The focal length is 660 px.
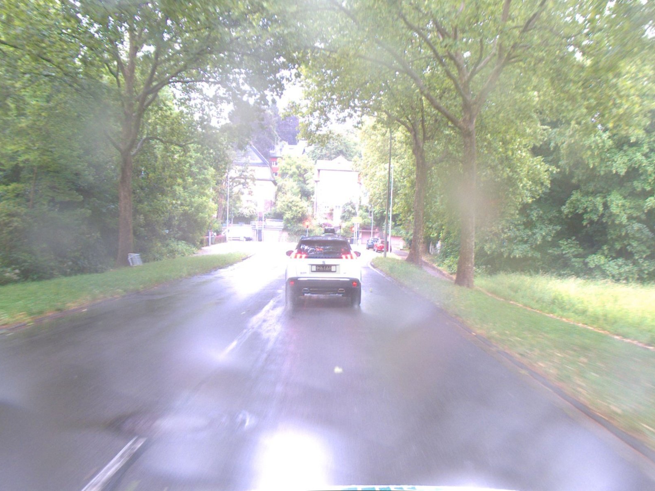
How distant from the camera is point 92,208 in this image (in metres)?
37.3

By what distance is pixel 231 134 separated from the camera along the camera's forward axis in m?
38.6

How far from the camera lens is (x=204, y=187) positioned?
55002mm

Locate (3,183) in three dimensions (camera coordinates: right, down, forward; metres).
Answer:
(-19.01, -3.47, 39.81)

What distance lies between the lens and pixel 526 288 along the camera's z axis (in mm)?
37276

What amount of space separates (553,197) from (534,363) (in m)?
44.3

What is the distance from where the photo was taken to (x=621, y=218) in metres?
40.7

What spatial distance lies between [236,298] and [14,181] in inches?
1200

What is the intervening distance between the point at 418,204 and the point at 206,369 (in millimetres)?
30579

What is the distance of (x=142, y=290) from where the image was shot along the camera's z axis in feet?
59.7

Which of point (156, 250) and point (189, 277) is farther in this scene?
point (156, 250)

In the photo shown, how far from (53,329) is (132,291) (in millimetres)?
4998

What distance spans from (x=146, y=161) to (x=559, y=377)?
3186cm

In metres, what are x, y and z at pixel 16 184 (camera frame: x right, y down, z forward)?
(-15.37, -2.88, 33.50)

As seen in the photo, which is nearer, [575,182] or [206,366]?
[206,366]

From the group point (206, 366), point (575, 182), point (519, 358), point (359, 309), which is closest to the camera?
point (206, 366)

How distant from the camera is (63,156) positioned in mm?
33541

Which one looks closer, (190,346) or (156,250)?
(190,346)

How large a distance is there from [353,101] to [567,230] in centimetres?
2473

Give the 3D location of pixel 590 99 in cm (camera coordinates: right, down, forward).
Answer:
(782, -415, 1934)

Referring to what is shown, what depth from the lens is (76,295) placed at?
570 inches

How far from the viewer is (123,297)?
1638 centimetres

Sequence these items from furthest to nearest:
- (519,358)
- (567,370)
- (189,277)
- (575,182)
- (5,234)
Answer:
(575,182)
(5,234)
(189,277)
(519,358)
(567,370)
